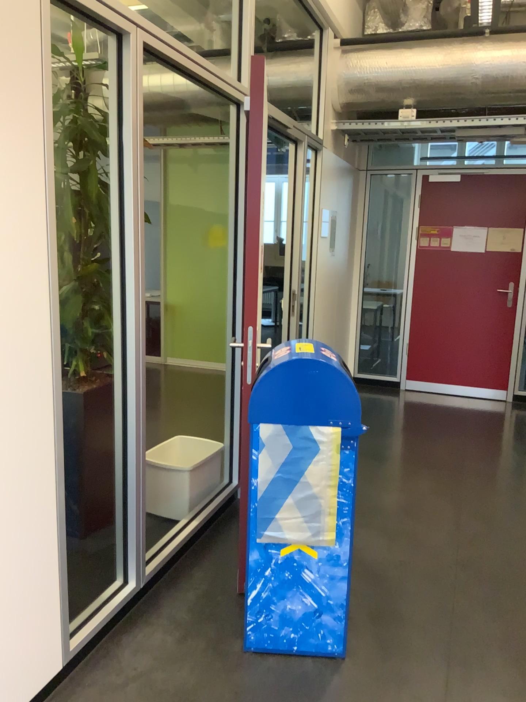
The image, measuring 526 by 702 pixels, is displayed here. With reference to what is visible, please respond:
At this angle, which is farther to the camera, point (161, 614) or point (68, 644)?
point (161, 614)

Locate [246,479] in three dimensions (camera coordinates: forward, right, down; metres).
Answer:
(2.03, -0.05, 0.47)

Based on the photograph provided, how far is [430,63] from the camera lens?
4156mm

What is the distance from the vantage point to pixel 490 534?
2.97 meters

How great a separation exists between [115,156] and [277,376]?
1.26m

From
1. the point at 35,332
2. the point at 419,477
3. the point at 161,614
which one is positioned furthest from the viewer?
the point at 419,477

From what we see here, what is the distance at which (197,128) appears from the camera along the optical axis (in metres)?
2.89

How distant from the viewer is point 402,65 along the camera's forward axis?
4215 millimetres

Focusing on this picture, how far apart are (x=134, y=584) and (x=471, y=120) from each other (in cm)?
380

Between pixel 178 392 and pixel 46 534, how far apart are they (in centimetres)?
133

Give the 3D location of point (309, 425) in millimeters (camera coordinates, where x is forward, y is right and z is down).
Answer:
(1928, 157, 269)

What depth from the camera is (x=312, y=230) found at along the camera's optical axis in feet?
14.6

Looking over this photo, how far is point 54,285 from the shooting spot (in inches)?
64.3

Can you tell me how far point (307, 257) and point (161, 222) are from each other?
1.82 m

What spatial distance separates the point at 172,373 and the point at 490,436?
2.74m

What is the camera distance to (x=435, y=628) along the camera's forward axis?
2248mm

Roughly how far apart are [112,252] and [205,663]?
1.66m

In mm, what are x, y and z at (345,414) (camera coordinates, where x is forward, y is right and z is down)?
(1902, 271, 230)

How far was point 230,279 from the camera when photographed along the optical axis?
3.08 metres

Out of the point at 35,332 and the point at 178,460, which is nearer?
the point at 35,332

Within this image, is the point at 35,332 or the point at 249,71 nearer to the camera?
the point at 35,332

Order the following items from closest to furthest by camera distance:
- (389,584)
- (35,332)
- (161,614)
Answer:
(35,332) < (161,614) < (389,584)

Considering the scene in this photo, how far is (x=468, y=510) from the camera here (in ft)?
10.6
